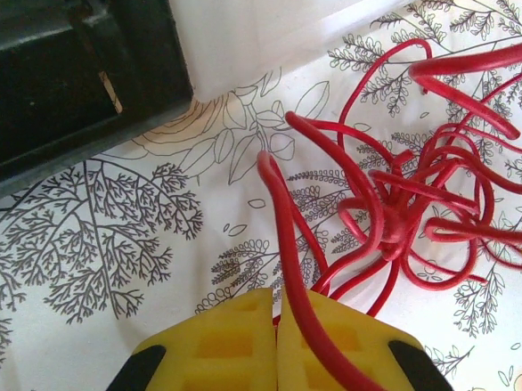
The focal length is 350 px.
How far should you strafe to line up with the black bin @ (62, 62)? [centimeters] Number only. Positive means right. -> -3.6
